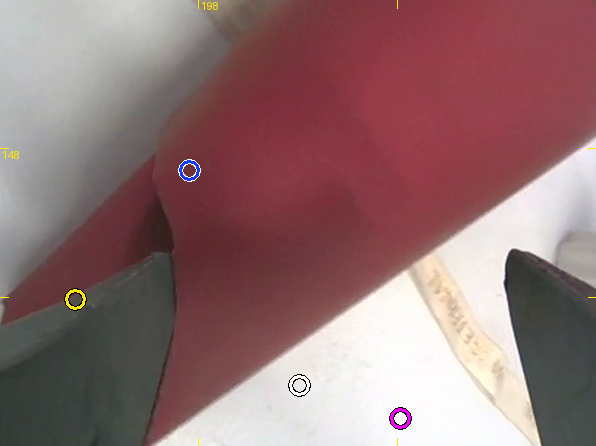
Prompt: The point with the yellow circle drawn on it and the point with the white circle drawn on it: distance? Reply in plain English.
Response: The distance from the point with the yellow circle drawn on it to the point with the white circle drawn on it is 6.7 inches.

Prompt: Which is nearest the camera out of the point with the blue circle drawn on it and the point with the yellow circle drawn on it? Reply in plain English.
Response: Between the point with the yellow circle drawn on it and the point with the blue circle drawn on it, the nearer to the camera turns out to be the point with the yellow circle drawn on it.

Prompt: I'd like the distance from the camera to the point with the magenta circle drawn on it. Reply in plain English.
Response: Along the camera's viewing axis, the point with the magenta circle drawn on it is 12.3 inches out.

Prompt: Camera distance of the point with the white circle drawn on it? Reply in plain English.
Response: The range from the camera to the point with the white circle drawn on it is 10.4 inches.

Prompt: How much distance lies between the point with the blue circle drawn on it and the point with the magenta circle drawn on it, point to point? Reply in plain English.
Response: The Euclidean distance from the point with the blue circle drawn on it to the point with the magenta circle drawn on it measures 8.2 inches.

